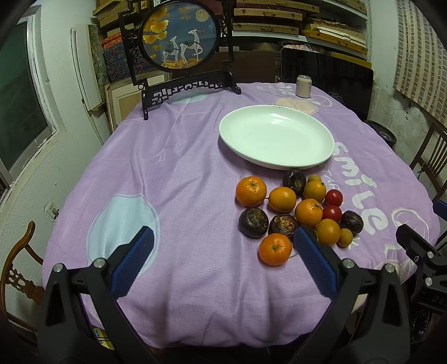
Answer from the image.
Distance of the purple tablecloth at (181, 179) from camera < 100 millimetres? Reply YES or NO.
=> NO
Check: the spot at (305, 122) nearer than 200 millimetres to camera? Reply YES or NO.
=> NO
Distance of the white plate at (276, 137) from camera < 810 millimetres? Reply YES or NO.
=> YES
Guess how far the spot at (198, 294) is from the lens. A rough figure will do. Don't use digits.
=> One hundred fifty-seven millimetres
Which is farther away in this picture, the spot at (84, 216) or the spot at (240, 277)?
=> The spot at (84, 216)
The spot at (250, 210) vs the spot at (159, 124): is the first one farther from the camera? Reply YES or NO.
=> NO
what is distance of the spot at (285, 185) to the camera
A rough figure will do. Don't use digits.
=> Two hundred forty-nine millimetres
